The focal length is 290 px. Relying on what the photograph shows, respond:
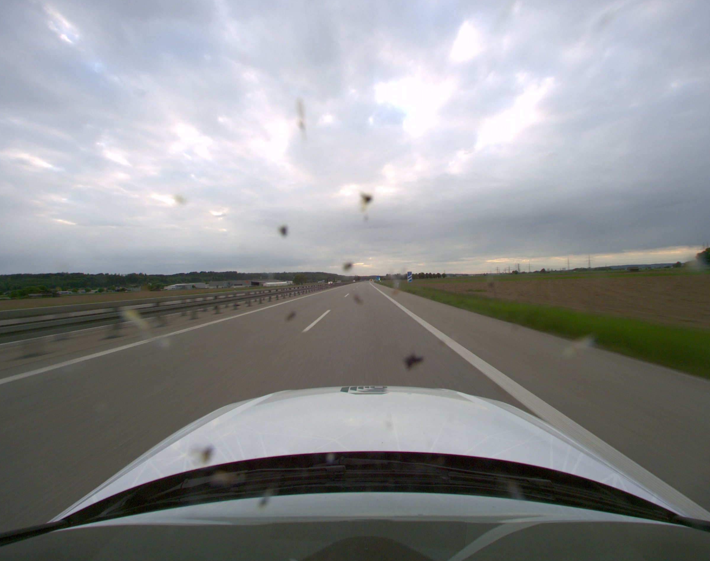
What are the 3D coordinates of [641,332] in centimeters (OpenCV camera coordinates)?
(564, 100, 555)

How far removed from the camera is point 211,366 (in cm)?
526

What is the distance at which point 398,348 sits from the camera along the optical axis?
6.34 metres

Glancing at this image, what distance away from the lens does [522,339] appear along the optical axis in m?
7.04

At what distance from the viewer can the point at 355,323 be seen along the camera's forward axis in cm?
1015

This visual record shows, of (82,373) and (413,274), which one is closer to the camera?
(82,373)

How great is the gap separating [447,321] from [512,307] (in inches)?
99.0

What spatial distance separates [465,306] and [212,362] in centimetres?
1238

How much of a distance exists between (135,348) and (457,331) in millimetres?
8323

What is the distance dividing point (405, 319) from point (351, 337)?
373 centimetres

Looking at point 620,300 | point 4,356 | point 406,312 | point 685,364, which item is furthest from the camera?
point 620,300

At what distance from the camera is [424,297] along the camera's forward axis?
2377 centimetres

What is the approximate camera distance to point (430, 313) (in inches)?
499

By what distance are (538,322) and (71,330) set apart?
12.5 meters

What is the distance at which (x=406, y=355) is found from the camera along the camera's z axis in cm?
582

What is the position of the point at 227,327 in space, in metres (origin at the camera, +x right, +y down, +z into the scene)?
(-4.30, 1.56, 9.76)

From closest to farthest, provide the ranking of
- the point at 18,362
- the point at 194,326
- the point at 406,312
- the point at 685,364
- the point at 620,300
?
the point at 685,364 → the point at 18,362 → the point at 194,326 → the point at 406,312 → the point at 620,300

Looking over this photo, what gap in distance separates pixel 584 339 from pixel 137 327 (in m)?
14.6

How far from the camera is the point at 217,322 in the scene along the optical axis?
11033mm

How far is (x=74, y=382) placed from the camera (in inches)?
179

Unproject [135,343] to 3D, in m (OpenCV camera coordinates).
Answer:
(-5.63, 1.59, 7.48)

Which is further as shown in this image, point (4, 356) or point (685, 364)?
point (4, 356)

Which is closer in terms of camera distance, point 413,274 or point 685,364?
point 685,364
